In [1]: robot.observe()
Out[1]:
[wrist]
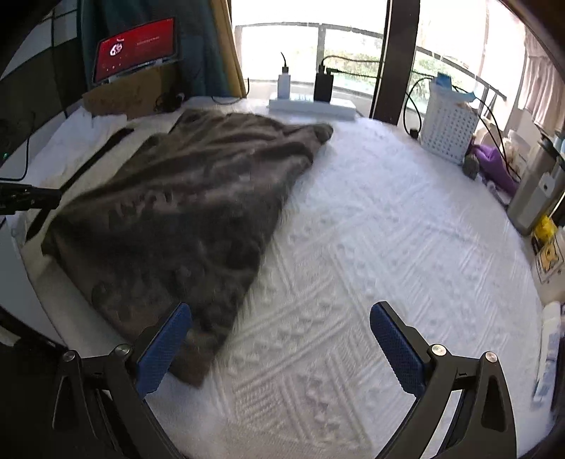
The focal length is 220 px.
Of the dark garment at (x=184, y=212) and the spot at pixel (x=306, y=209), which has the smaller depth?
the dark garment at (x=184, y=212)
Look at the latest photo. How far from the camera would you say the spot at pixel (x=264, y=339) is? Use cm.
13.2 cm
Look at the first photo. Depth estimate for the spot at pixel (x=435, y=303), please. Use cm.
14.5 cm
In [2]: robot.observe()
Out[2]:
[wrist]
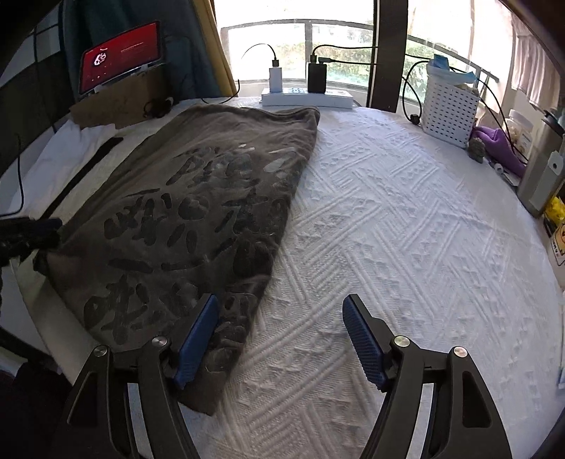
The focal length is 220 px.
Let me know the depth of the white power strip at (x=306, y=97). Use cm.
36.0 cm
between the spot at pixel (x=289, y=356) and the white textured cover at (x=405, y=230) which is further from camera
the white textured cover at (x=405, y=230)
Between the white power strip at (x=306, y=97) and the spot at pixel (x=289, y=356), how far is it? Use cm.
43.4 cm
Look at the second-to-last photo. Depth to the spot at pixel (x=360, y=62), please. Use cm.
137.1 cm
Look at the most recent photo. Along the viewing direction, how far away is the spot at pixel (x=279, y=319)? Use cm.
12.2 cm
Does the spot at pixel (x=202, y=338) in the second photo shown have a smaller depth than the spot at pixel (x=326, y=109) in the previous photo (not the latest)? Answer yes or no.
yes
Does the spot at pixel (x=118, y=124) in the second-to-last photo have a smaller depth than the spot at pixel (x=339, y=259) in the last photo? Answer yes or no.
no
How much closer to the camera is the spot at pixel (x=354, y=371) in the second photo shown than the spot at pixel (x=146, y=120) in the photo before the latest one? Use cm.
30.1 cm
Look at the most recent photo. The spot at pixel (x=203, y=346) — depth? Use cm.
9.3 cm
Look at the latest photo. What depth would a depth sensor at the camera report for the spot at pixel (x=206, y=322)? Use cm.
10.2 cm
